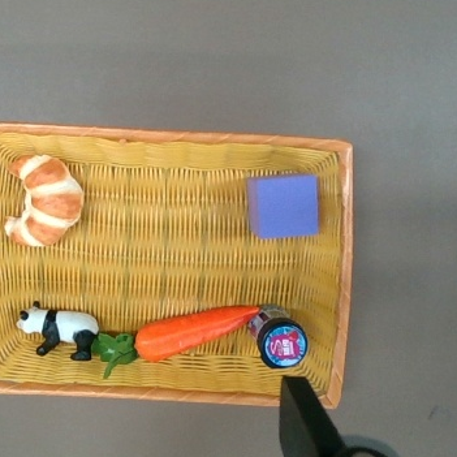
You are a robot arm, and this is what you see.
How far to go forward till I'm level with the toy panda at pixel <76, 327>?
Around 382 mm.
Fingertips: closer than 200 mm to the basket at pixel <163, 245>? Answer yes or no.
No.
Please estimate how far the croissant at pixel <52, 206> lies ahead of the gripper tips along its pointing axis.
Around 360 mm.
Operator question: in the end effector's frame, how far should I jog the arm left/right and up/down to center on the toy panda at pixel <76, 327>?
86 mm left; 95 mm down.
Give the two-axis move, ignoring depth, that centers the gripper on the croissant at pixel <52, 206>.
104 mm left; 40 mm up.
